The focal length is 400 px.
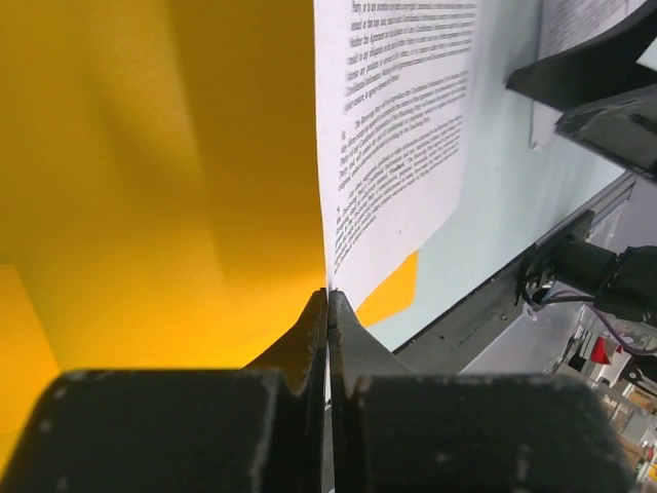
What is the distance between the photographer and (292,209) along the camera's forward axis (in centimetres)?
20.9

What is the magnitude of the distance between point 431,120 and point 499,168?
12.8 cm

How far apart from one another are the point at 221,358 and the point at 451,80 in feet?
0.72

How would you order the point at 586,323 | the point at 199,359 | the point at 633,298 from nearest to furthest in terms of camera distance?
the point at 199,359 < the point at 633,298 < the point at 586,323

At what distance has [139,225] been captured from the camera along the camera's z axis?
159 millimetres

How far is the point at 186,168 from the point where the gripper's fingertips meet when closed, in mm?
77

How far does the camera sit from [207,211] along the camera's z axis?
0.18 m

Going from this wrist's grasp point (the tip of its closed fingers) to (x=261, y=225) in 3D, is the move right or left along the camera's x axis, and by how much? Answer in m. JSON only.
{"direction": "left", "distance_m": 0.033}

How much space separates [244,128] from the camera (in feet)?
0.57

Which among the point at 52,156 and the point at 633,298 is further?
the point at 633,298

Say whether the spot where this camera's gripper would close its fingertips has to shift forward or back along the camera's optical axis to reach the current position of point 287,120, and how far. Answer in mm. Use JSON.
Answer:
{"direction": "forward", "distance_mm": 37}

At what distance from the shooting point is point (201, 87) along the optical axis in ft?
0.50

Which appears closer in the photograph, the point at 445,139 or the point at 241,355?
the point at 241,355

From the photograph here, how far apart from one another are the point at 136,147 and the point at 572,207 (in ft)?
1.83

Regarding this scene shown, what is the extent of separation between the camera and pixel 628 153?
22.4cm

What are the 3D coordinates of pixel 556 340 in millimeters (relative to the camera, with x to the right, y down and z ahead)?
(461, 186, 815)

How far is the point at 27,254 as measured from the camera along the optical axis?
0.452 feet

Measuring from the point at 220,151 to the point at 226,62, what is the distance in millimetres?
35

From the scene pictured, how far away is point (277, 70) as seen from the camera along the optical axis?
0.566ft

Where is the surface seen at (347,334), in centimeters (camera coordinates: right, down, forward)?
(0.4, 2.1, 9.9)

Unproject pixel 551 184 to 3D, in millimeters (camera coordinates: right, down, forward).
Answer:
(250, -74, 453)

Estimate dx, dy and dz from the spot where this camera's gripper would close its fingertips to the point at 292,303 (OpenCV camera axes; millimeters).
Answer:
(-22, 14, 87)

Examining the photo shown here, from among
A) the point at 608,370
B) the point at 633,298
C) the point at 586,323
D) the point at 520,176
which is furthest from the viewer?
the point at 608,370

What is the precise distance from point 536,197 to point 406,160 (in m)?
0.26

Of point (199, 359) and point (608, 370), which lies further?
point (608, 370)

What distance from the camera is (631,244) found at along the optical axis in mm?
750

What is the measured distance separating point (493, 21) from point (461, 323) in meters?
0.29
